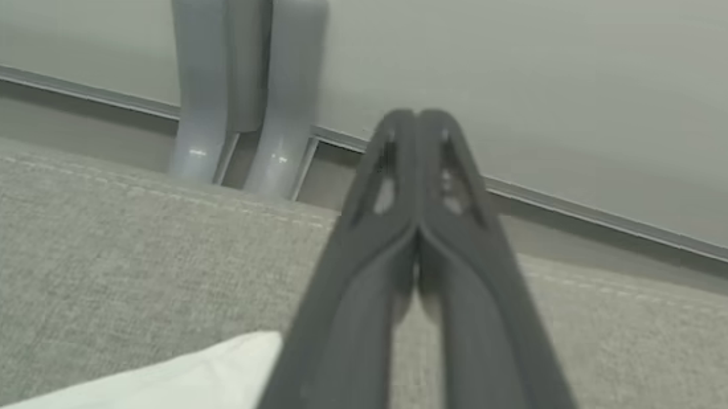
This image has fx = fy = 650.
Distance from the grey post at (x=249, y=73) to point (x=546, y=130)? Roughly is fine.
~9 in
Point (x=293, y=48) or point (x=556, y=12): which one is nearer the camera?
point (x=556, y=12)
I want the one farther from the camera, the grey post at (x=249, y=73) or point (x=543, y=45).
the grey post at (x=249, y=73)
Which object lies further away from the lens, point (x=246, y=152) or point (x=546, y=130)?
point (x=246, y=152)
